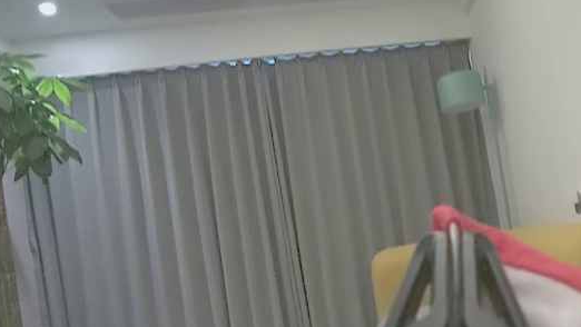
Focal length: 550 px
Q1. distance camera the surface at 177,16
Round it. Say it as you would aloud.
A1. thirteen feet

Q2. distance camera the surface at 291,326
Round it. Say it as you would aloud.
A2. twelve feet

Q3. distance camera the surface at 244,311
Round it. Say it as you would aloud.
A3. twelve feet

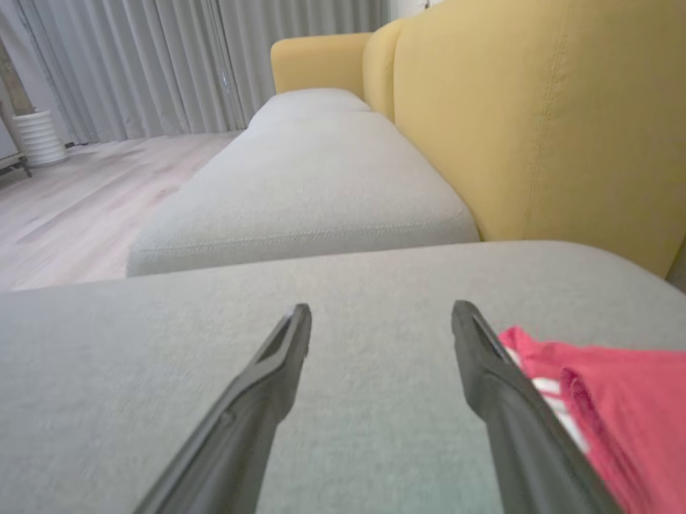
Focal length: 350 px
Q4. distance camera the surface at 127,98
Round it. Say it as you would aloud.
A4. eleven feet

